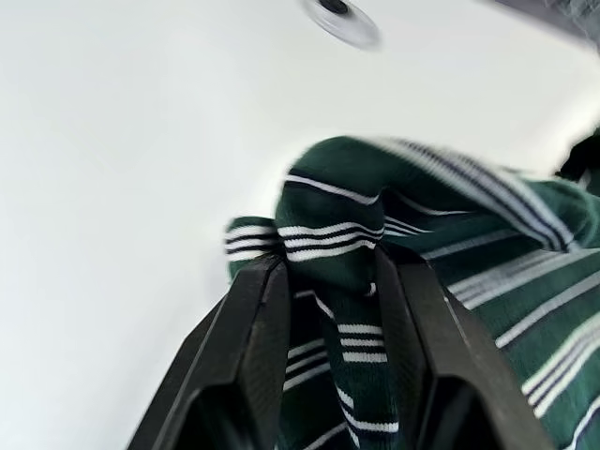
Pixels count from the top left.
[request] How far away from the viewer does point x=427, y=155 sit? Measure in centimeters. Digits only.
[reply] 8.6
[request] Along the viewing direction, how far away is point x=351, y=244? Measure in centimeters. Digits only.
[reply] 8.7
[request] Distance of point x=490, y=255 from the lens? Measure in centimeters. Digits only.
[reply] 11.3
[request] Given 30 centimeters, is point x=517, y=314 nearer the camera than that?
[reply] yes
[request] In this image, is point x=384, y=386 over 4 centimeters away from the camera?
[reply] yes
